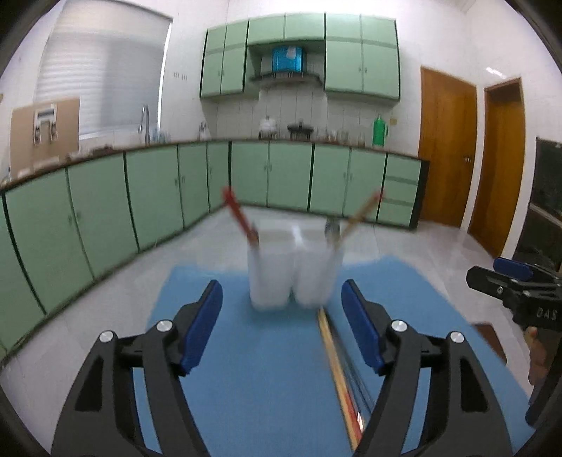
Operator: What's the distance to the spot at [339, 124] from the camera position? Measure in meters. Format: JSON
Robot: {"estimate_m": 2.357}
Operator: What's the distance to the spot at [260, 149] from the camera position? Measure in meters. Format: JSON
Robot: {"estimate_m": 2.212}
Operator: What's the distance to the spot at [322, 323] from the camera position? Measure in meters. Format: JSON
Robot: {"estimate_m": 0.310}
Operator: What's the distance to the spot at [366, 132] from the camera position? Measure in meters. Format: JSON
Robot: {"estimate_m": 2.295}
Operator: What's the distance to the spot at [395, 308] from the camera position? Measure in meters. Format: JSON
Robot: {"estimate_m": 0.342}
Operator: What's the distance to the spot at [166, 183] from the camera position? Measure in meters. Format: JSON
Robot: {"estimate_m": 1.460}
